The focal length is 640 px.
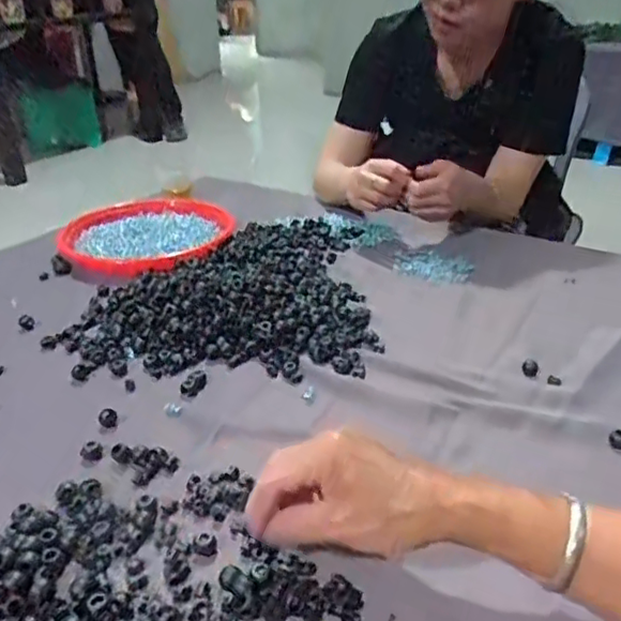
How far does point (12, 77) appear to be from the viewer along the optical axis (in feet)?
8.244

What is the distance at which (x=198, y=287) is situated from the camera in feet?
2.248

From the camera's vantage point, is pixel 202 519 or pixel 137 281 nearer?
pixel 202 519

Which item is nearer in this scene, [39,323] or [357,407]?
[357,407]

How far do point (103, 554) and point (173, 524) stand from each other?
50 millimetres

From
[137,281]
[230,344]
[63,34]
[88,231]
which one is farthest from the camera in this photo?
[63,34]

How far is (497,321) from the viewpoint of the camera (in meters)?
0.748

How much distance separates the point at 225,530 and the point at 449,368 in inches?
11.01

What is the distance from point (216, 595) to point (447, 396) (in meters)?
0.269

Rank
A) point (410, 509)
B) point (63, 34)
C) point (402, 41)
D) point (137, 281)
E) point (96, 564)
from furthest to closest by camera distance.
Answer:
point (63, 34) > point (402, 41) > point (137, 281) > point (96, 564) > point (410, 509)

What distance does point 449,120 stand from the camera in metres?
1.149

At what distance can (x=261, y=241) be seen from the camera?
868 mm

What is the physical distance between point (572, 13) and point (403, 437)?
4.469 ft

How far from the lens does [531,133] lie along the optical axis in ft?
3.841

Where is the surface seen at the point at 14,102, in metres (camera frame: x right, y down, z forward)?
(-1.171, -0.824, 2.546)

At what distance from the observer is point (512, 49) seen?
0.872 meters

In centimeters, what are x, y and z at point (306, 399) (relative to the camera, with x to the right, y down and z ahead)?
(-0.3, 8.0, 57.9)

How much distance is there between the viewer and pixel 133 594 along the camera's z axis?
0.403 meters

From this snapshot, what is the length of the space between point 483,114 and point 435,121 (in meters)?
0.104

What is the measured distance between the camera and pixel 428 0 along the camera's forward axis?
82.2 centimetres

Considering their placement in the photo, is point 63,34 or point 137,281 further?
point 63,34

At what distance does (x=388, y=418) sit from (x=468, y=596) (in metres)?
0.181

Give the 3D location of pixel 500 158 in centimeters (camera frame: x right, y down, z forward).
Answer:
(32.3, -25.8, 109.4)
